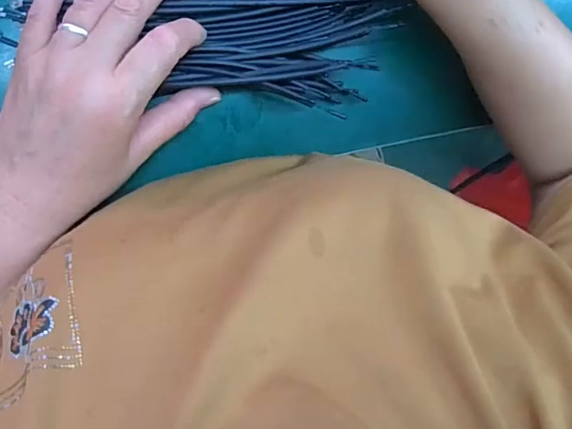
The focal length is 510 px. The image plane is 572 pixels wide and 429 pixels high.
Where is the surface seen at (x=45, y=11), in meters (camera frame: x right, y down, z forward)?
(-0.127, -0.112, 0.235)

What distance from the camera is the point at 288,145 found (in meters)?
0.33

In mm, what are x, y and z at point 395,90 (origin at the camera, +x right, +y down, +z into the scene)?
(78, -87, 344)

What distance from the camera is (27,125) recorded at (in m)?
0.23

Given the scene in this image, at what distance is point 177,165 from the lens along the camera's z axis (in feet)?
0.98

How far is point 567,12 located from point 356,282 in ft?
1.09

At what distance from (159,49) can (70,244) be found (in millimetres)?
109

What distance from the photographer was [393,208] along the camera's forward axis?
0.23 m

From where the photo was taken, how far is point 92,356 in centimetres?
19.4

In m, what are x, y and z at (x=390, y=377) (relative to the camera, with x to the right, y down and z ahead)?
(0.039, 0.059, 0.175)

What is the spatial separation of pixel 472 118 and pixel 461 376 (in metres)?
0.25

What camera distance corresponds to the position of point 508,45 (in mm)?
263

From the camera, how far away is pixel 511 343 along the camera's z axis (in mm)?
183

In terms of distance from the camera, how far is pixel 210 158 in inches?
12.35

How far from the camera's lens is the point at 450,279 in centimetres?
21.3
